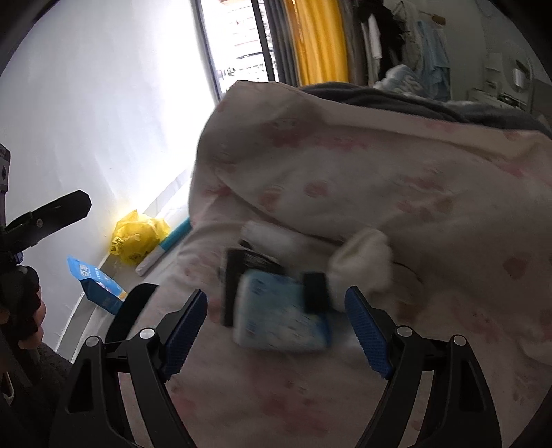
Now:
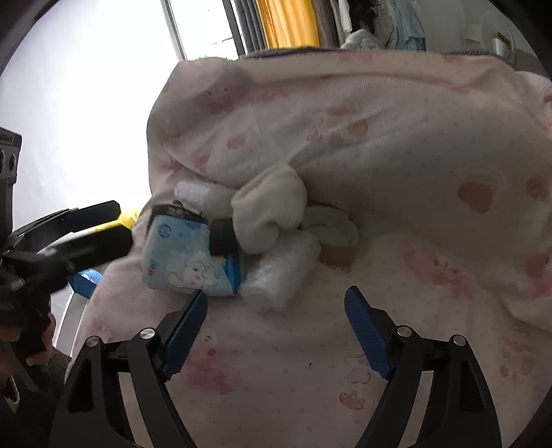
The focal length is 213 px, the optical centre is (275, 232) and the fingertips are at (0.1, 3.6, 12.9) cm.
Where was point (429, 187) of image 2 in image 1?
[484, 260]
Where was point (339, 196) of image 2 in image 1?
[413, 260]
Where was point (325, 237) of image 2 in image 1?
[397, 294]
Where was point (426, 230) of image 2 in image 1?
[473, 290]
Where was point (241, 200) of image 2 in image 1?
[344, 265]
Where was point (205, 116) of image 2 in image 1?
[266, 148]
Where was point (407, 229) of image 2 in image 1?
[458, 287]
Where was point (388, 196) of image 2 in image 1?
[453, 264]
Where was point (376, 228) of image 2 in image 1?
[434, 285]
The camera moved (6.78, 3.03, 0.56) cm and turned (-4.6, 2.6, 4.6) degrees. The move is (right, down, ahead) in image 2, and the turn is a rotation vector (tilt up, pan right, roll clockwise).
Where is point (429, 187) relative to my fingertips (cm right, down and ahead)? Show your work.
Same point in image 1: (484, 260)
Lens distortion: too large to triangulate
Estimated depth ≈ 11.2 cm
Right of the camera ≈ 10.2 cm
Down from the camera ≈ -3.0 cm
Offset = (right, down, depth) − fingertips = (10.2, -3.0, 11.2) − (0.1, 3.6, 12.9) = (10.1, -6.6, -1.7) cm
Between the fingers? no
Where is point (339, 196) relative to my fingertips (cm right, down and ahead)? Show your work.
Same point in image 1: (413, 260)
Lens distortion: too large to triangulate
Estimated depth ≈ 16.2 cm
Right of the camera ≈ 5.1 cm
Down from the camera ≈ -2.8 cm
Offset = (right, down, depth) − fingertips = (5.1, -2.8, 16.2) − (0.1, 3.6, 12.9) = (5.0, -6.4, 3.3) cm
Between the fingers? no
